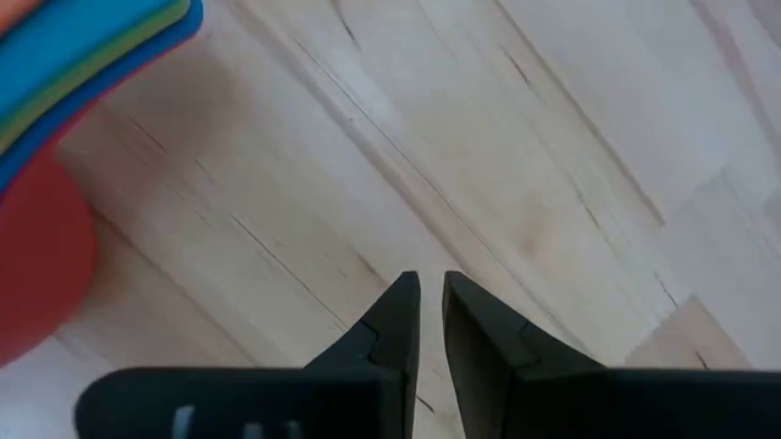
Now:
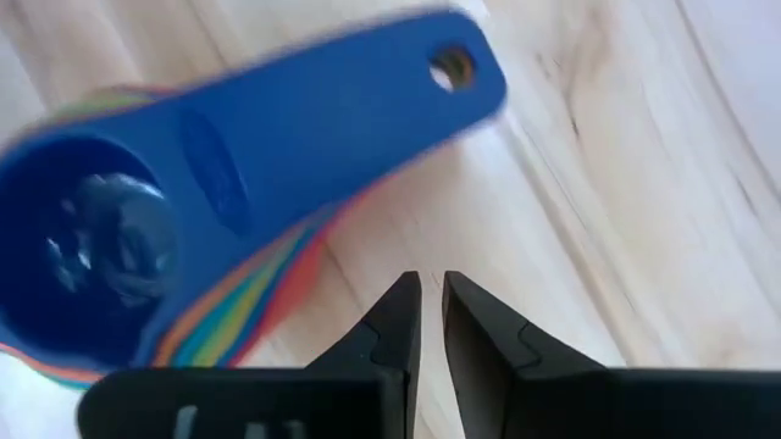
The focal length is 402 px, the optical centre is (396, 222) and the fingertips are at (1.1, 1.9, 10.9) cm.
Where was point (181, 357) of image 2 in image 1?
out of view
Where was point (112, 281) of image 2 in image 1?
out of view
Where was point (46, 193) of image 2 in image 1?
out of view
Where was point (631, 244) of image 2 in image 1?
[435, 147]
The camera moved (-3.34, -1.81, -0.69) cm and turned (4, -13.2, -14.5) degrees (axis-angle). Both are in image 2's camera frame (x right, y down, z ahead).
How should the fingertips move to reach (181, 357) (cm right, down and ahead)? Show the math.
In image 1: out of view, so can't triangulate
Depth ≈ 9.4 cm
Right of the camera = (x - centre x) × depth / focal length = (181 - 396) × 9.4 / 402 = -5.0 cm
Down from the camera = (y - centre y) × depth / focal length = (357 - 222) × 9.4 / 402 = 3.2 cm
Offset = (right, down, depth) - fingertips = (-5.0, 3.2, 9.4) - (1.1, 1.9, 10.9) = (-6.1, 1.3, -1.5) cm
If I closed now, would that point be between the fingertips? no
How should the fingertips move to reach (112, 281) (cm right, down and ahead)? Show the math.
In image 1: out of view, so can't triangulate
Depth ≈ 10.2 cm
Right of the camera = (x - centre x) × depth / focal length = (112 - 396) × 10.2 / 402 = -7.2 cm
Down from the camera = (y - centre y) × depth / focal length = (281 - 222) × 10.2 / 402 = 1.5 cm
Offset = (right, down, depth) - fingertips = (-7.2, 1.5, 10.2) - (1.1, 1.9, 10.9) = (-8.3, -0.4, -0.7) cm
If I closed now, would that point be between the fingertips? no
